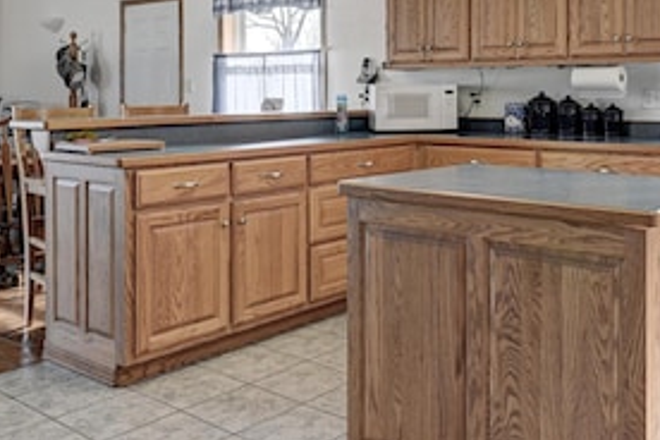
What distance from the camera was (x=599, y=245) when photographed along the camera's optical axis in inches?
63.8

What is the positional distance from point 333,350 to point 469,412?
1.68 metres

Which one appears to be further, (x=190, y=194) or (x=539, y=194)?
(x=190, y=194)

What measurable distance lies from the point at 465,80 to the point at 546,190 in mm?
3108

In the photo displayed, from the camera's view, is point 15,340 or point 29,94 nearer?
point 15,340

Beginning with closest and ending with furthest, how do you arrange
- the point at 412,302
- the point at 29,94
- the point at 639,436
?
the point at 639,436 < the point at 412,302 < the point at 29,94

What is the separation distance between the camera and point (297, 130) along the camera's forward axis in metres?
4.61

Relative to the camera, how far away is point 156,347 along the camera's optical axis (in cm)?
335

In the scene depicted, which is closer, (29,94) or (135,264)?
(135,264)

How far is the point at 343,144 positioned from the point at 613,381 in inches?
97.5

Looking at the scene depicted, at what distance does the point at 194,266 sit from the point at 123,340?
0.39 meters

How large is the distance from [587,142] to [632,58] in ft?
1.62

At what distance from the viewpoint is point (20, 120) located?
13.2 feet

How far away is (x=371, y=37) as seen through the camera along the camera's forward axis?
531 cm

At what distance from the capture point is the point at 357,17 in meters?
5.38

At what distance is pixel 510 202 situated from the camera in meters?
1.74

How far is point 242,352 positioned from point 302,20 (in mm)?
3052

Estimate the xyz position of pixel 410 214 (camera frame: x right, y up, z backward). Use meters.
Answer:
(0.21, 0.02, -1.99)

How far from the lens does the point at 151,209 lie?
3222mm

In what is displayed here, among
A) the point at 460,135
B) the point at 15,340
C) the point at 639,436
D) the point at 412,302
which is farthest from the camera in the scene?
the point at 460,135

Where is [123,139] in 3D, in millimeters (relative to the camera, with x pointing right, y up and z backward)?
(-927, 385, -3712)

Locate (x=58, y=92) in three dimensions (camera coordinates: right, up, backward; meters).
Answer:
(-2.76, 1.37, -8.44)

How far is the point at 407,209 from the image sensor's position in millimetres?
1994
